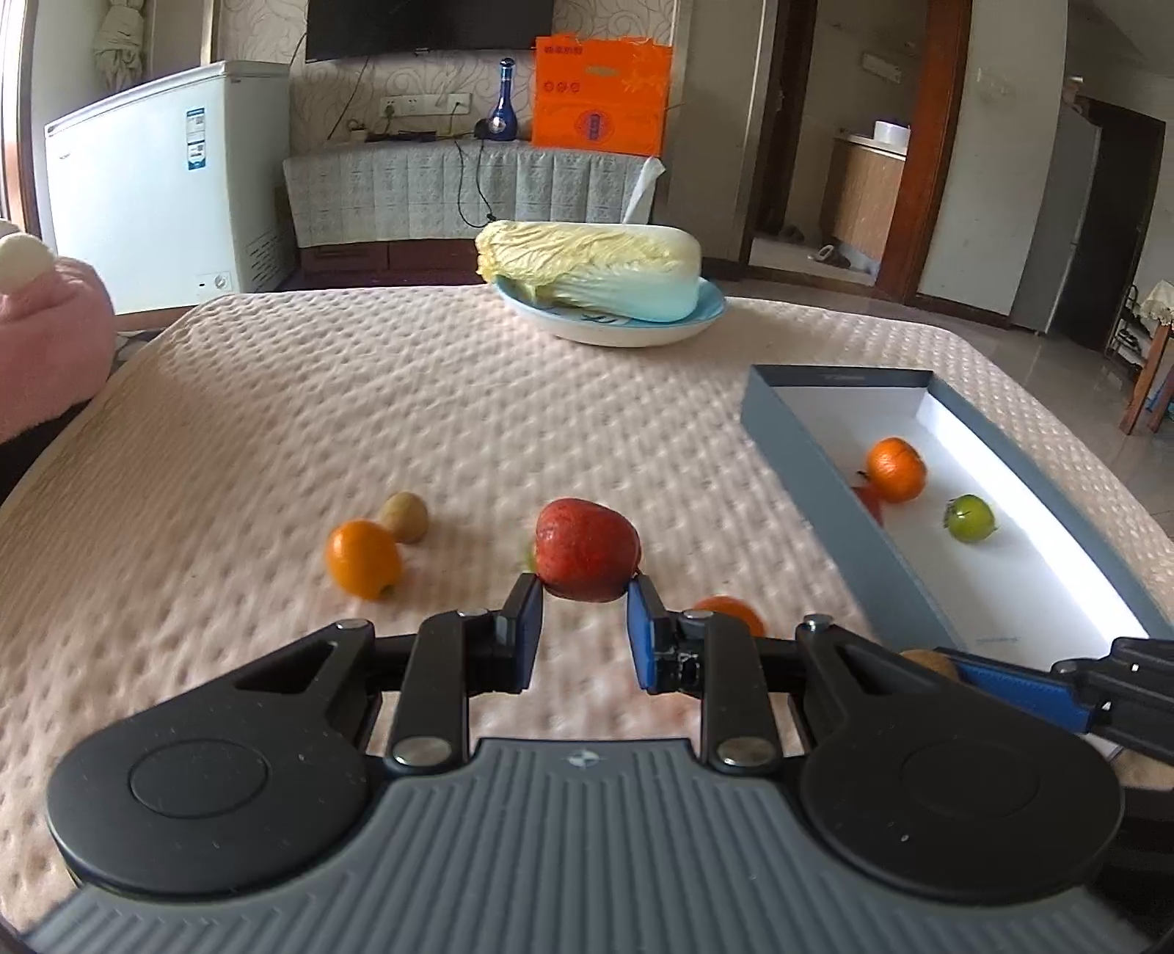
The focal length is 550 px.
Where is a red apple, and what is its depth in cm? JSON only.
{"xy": [585, 544], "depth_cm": 14.7}
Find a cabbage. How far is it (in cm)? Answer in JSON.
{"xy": [642, 273], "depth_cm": 42.3}
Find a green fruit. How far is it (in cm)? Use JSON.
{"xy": [968, 521], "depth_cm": 25.4}
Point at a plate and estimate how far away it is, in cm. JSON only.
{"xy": [580, 326], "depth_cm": 40.1}
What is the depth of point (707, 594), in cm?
23.6
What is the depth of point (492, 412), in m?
0.339
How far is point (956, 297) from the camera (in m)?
2.350
